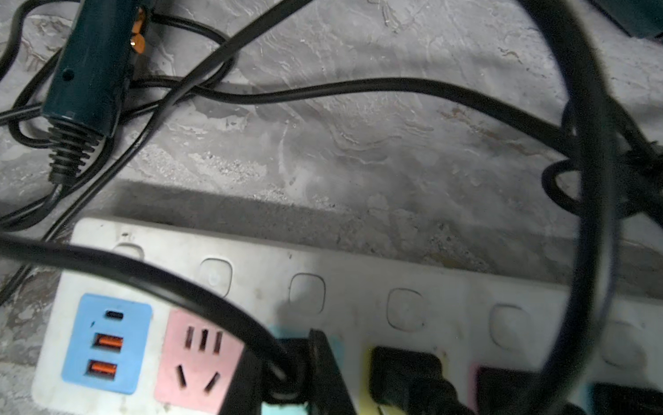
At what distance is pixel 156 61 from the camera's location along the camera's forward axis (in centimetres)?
16.9

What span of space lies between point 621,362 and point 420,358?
82 mm

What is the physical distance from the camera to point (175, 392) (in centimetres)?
12.2

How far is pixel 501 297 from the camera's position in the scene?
142mm

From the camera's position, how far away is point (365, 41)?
18.6 cm

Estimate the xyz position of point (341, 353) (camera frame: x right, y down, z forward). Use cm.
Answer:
(0.3, 5.6, 13.1)

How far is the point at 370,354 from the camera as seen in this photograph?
0.13 metres

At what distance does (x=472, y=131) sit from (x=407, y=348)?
0.12 metres

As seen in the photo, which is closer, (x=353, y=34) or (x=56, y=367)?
(x=56, y=367)

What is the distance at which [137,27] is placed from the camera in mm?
144

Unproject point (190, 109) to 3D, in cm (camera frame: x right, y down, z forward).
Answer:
(-8.6, -5.5, 16.8)

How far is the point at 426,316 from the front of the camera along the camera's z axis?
137 millimetres

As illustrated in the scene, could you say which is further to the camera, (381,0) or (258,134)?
(381,0)

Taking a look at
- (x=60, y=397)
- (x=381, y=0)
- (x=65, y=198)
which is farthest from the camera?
(x=381, y=0)

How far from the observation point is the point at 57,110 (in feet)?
0.40

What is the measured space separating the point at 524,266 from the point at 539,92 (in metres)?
0.10

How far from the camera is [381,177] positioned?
0.573ft

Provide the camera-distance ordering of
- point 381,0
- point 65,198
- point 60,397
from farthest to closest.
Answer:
point 381,0 > point 65,198 > point 60,397

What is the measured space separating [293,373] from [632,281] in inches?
7.49

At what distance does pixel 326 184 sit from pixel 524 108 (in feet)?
0.41

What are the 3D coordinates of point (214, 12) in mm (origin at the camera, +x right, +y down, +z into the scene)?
(-77, -119, 178)

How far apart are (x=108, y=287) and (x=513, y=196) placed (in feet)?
0.69

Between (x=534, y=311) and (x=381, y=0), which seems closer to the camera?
(x=534, y=311)
